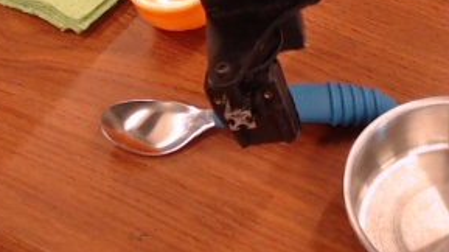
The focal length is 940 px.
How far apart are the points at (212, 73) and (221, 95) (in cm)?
2.0
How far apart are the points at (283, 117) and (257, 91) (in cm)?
1.9
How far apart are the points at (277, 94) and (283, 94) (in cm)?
0.4
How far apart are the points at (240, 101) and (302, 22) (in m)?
0.085
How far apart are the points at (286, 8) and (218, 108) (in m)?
0.048
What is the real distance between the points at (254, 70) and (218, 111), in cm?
2.3
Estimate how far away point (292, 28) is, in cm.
42.8
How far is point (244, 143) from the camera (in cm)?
38.9
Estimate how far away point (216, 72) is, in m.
0.343
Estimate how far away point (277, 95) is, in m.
0.360
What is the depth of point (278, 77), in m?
0.359
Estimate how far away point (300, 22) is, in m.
0.425
